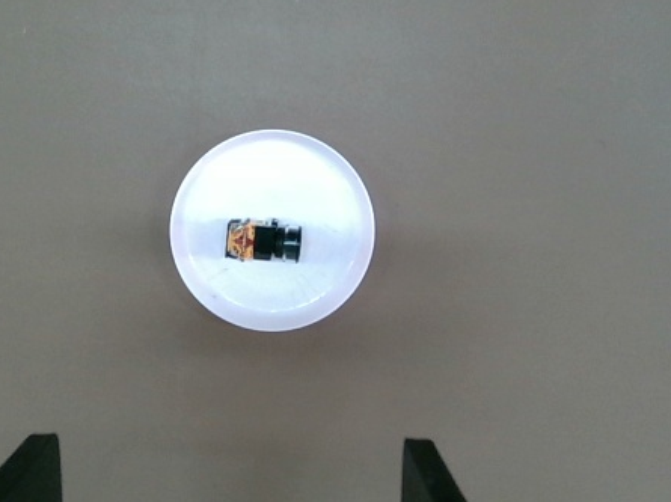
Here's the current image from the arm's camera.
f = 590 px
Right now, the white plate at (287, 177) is thirty-nine centimetres from the gripper tips.
